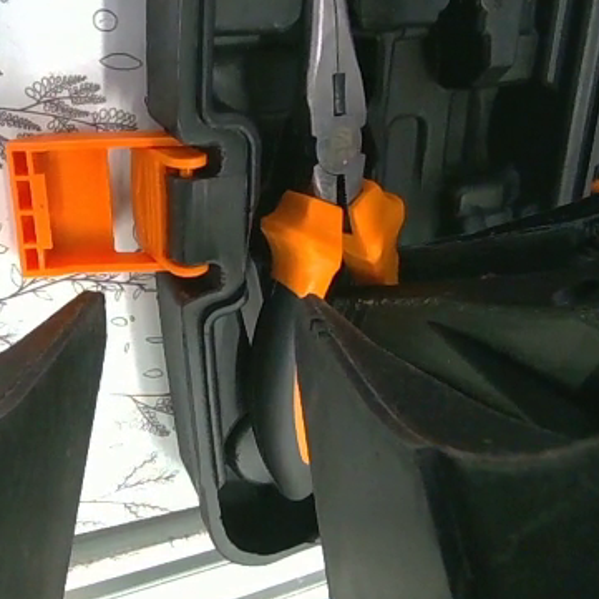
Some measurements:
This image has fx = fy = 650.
### For a person standing where the camera is and facing the same way, which hand, left or right, is nearer to the orange latch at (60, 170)?
Left.

### Would the centre of the photo get closer to the orange latch if the orange latch were nudged slightly rightward?
Yes.

